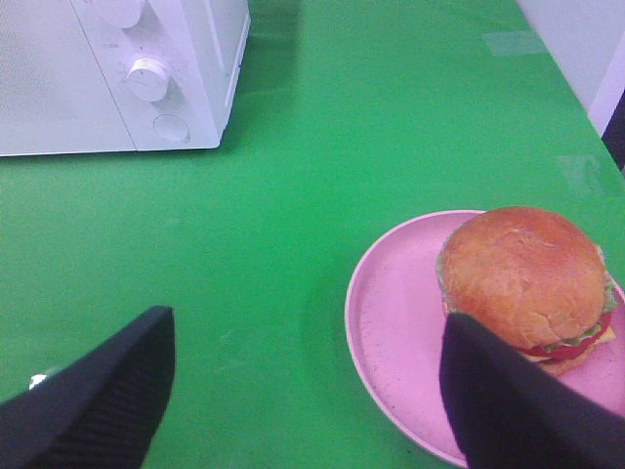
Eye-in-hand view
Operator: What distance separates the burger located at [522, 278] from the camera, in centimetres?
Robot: ~29.3 cm
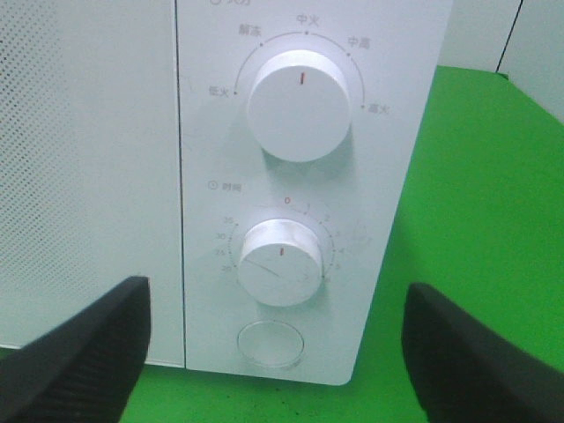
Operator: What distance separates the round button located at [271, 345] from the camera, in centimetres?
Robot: ~23.6 cm
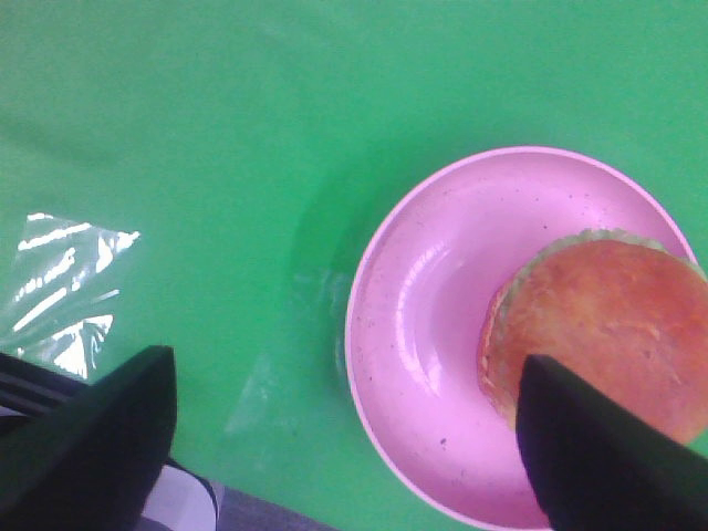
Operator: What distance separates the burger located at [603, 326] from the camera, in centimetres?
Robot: ~23.2 cm
